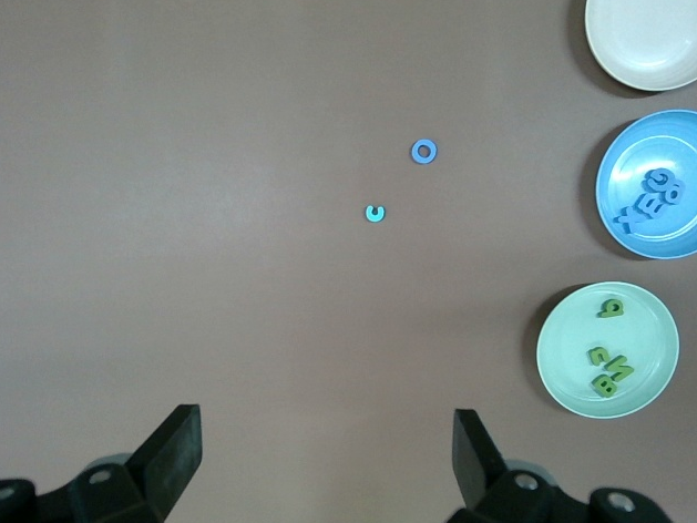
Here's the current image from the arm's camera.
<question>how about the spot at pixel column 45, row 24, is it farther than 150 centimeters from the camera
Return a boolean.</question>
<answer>False</answer>
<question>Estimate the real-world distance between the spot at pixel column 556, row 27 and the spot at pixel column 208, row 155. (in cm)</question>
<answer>Roughly 50.9 centimeters.</answer>
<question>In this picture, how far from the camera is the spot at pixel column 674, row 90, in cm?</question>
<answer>Roughly 57.8 centimeters.</answer>
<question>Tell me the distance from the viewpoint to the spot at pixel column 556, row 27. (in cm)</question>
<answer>Roughly 57.6 centimeters.</answer>
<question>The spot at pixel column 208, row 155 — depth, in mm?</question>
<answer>Roughly 610 millimeters.</answer>
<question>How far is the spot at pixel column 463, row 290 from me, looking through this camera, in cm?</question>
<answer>Roughly 61.5 centimeters.</answer>
